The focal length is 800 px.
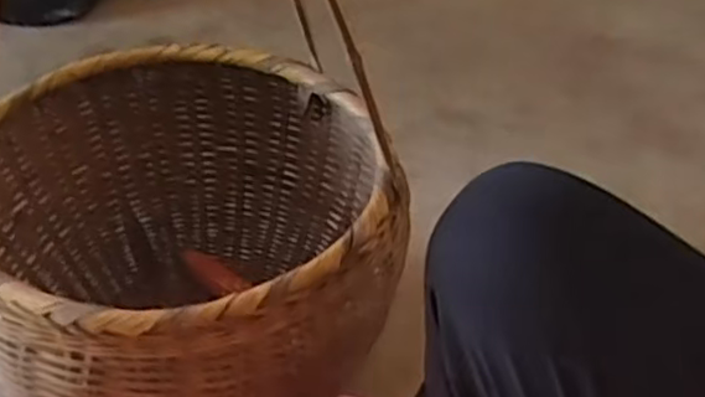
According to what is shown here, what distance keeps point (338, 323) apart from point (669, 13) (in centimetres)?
109.9

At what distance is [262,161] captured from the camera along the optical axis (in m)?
0.929

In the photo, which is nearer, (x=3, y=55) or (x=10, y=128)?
(x=10, y=128)

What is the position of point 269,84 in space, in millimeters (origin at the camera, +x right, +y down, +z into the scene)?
(-92, -125, 870)

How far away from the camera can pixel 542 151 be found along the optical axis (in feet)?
3.803

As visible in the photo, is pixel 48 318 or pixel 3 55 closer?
pixel 48 318

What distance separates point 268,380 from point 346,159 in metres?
0.330

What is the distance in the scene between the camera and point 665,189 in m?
1.119

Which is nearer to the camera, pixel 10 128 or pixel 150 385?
pixel 150 385

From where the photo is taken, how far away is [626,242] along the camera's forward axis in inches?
16.67

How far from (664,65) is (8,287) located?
1132 millimetres

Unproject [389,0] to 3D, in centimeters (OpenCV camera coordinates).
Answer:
(6.7, -36.0, 144.2)

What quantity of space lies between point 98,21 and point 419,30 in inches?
23.20

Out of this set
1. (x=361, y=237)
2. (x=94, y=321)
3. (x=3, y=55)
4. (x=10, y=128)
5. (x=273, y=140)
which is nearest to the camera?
(x=94, y=321)

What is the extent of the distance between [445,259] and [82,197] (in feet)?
1.886

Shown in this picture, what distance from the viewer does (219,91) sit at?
0.886 metres

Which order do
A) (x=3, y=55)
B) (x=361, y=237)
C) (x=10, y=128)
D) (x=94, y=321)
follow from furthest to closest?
(x=3, y=55), (x=10, y=128), (x=361, y=237), (x=94, y=321)

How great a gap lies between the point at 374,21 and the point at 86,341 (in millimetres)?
934

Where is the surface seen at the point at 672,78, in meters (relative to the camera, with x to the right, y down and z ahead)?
(0.510, -0.194, 1.320)

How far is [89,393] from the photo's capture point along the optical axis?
578 millimetres

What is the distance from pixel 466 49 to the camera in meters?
1.359

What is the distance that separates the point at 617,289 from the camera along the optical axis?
1.406 ft

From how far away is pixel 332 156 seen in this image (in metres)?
0.884
